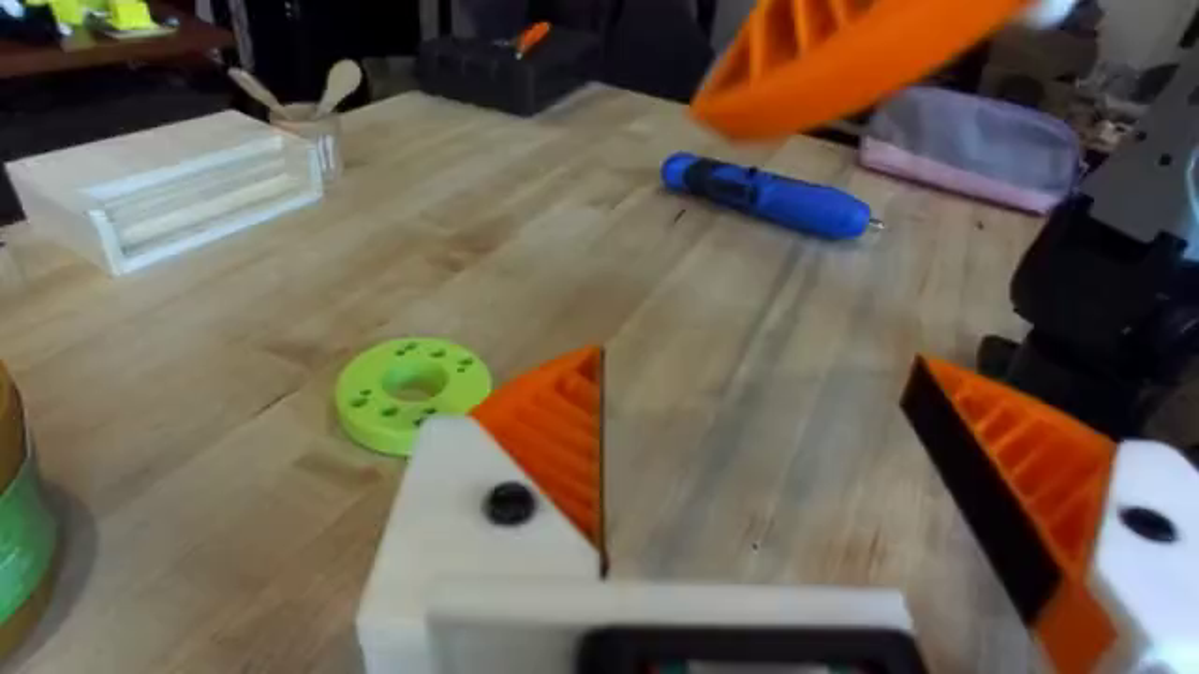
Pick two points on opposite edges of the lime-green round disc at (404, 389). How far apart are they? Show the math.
Physical size ≈ 8.5 cm
Edges: (346, 432), (461, 348)
Size in pixels = √((461 - 346)² + (432 - 348)²) = 142 px
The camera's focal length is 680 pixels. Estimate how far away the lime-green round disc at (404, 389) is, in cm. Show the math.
Depth = focal length × physical size / size in pixels = 680 × 8.5 / 142 = 40.7 cm
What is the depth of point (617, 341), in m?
0.49
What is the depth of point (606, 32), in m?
1.64
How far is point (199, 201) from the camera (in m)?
0.54
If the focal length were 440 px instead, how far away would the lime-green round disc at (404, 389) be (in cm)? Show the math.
Depth = focal length × physical size / size in pixels = 440 × 8.5 / 142 = 26.3 cm
